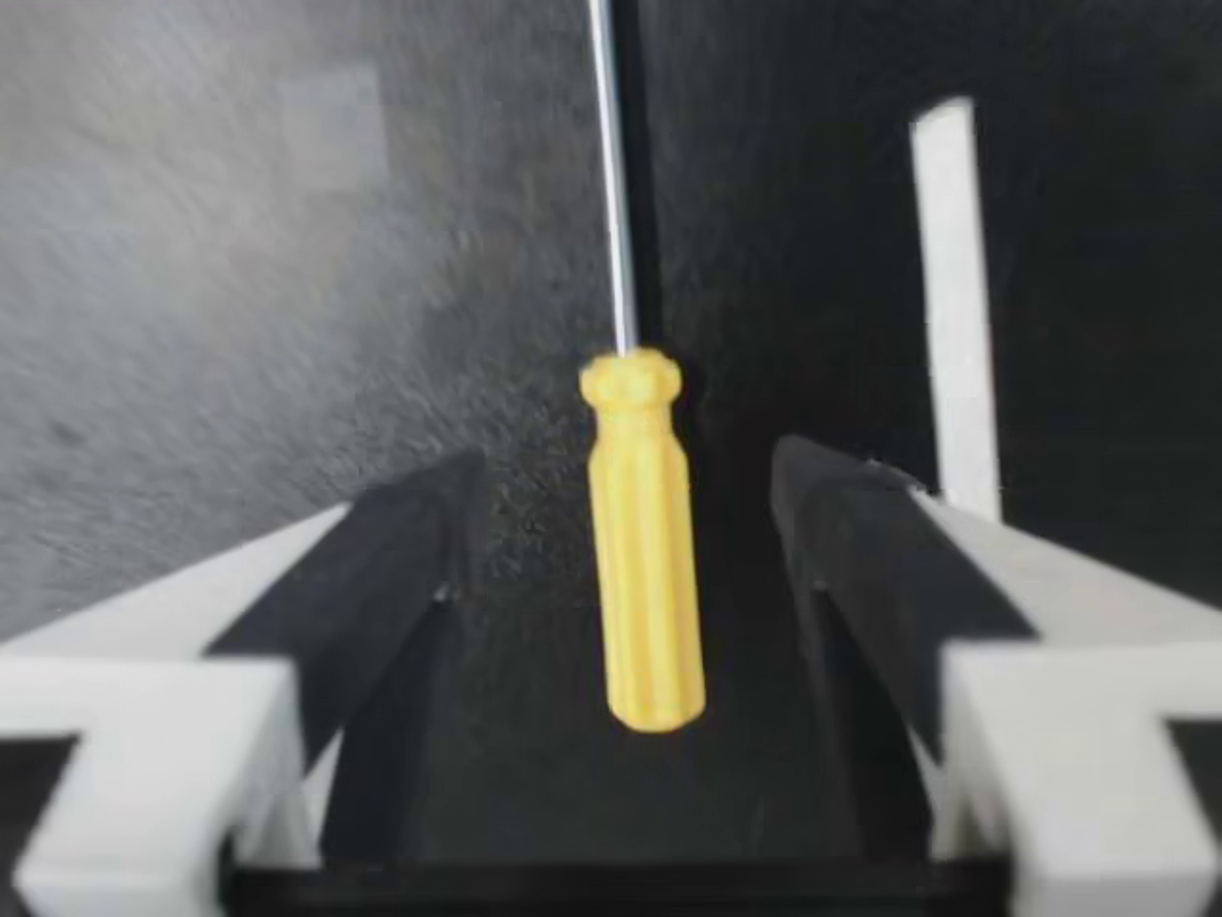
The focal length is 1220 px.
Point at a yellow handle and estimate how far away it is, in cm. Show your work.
Pixel: (638, 467)
Endpoints: (628, 357), (660, 730)
Size in pixels = √((660 - 628)² + (730 - 357)²) = 374 px
Actual size ≈ 6.9 cm
Depth = focal length × actual size / size in pixels = 1220 × 6.9 / 374 = 22.5 cm
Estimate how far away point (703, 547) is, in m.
0.231
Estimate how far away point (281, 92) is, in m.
0.228
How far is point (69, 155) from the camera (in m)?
0.234
